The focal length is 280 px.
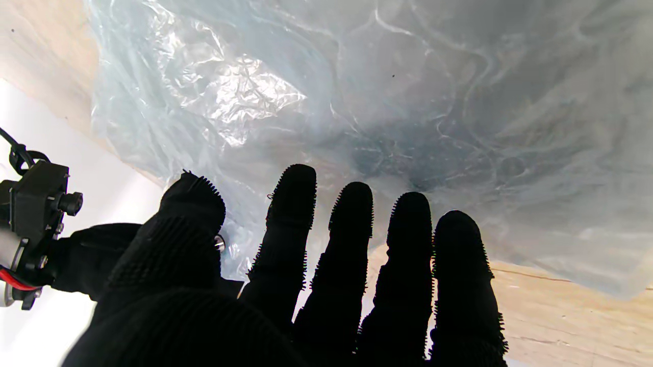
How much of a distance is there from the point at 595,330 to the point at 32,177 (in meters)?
0.377

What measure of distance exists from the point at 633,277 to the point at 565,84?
100 millimetres

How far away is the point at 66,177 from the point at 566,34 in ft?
0.898

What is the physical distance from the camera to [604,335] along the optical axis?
0.171 m

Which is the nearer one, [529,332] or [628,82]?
[628,82]

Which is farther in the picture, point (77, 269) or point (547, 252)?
point (77, 269)

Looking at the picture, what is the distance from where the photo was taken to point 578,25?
62mm

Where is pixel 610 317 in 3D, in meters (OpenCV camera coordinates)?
(0.159, 0.068, 0.149)

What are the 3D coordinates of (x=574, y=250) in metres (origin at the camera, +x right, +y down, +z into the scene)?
(0.113, 0.025, 0.122)

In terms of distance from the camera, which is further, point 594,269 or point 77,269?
point 77,269

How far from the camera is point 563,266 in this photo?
135mm

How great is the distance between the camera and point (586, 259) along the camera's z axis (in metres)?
0.122

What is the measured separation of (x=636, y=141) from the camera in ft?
0.239

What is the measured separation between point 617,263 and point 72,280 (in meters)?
0.335

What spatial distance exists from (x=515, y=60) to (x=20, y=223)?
28.0 cm

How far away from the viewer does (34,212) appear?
181 mm

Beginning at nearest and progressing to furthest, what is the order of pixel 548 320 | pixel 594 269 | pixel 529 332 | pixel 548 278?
pixel 594 269 < pixel 548 278 < pixel 548 320 < pixel 529 332

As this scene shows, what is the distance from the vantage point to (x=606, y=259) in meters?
0.115

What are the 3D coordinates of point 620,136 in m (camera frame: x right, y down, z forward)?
(0.082, -0.016, 0.075)

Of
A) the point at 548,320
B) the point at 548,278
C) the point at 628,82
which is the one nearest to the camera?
the point at 628,82

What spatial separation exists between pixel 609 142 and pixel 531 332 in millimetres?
234

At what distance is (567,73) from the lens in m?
0.070

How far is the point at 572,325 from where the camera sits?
0.602 ft
